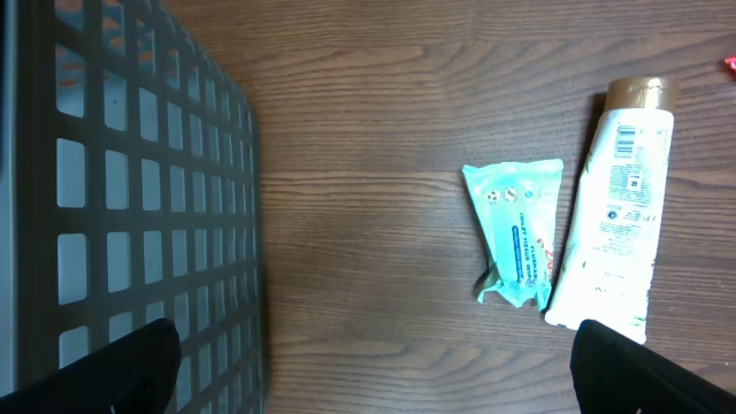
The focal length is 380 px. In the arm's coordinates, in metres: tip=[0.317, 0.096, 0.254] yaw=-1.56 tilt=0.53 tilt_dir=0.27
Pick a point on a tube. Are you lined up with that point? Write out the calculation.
Tube: pixel (602, 293)
Going straight down, the gripper lands at: (409, 260)
Offset right in the image ≈ 0.160 m
Offset up in the image ≈ -0.023 m
Image right, in the arm's axes = (cos(yaw), sin(yaw)) = (cos(-1.56), sin(-1.56)) = (0.011, -1.000)
Image up, in the arm's axes = (-sin(yaw), cos(yaw)) = (1.000, 0.011)
Move = offset right × image right + offset up × image up = 0.160 × (0.011, -1.000) + (-0.023) × (1.000, 0.011) = (-0.021, -0.160) m
New position = tip + move = (0.317, 0.096) + (-0.021, -0.160) = (0.296, -0.064) m
Distance to move = √((-0.021)² + (-0.160)²) = 0.161 m
Lined up (within 0.02 m)? 0.161 ≥ 0.02, so no
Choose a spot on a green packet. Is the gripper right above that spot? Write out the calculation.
Green packet: pixel (512, 188)
Going straight down, the gripper lands at: (409, 260)
Offset right in the image ≈ 0.088 m
Offset up in the image ≈ 0.065 m
Image right, in the arm's axes = (cos(yaw), sin(yaw)) = (cos(-1.56), sin(-1.56)) = (0.011, -1.000)
Image up, in the arm's axes = (-sin(yaw), cos(yaw)) = (1.000, 0.011)
Move = offset right × image right + offset up × image up = 0.088 × (0.011, -1.000) + 0.065 × (1.000, 0.011) = (0.066, -0.087) m
New position = tip + move = (0.317, 0.096) + (0.066, -0.087) = (0.383, 0.009) m
Distance to move = √(0.066² + (-0.087)²) = 0.109 m
Lined up (within 0.02 m)? 0.109 ≥ 0.02, so no
